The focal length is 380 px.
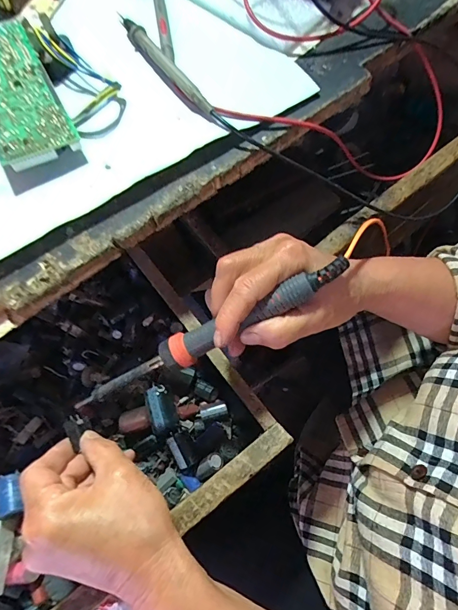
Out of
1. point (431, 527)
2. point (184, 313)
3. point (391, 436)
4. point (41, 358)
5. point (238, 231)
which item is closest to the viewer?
point (431, 527)

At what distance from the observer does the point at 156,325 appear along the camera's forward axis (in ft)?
1.31

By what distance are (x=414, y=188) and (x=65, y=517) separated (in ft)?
1.27

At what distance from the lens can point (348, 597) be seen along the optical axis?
302 mm

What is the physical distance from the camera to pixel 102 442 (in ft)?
0.94

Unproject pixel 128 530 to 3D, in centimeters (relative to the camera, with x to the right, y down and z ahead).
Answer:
(-6.2, 14.3, 23.7)

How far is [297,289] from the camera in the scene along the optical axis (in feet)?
0.83

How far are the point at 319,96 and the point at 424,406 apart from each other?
10.34 inches

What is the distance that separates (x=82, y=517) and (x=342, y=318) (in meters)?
0.22

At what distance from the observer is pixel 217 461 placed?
1.104 ft

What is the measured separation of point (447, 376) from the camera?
0.28 meters

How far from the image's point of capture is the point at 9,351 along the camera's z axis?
1.267 feet

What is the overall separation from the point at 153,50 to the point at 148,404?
29.4cm

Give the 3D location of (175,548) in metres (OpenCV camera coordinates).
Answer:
(-0.034, 0.161, 0.242)

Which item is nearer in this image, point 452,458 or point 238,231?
point 452,458

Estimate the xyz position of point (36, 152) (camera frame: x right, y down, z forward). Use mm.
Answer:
(-130, -103, 288)

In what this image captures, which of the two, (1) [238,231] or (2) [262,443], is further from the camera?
(1) [238,231]

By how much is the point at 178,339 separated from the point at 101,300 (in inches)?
6.98

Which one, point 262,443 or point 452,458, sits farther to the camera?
point 262,443

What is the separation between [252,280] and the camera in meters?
0.26

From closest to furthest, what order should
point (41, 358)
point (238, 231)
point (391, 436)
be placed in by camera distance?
point (391, 436)
point (41, 358)
point (238, 231)

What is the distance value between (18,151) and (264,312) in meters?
0.20

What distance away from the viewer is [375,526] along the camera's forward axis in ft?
0.87
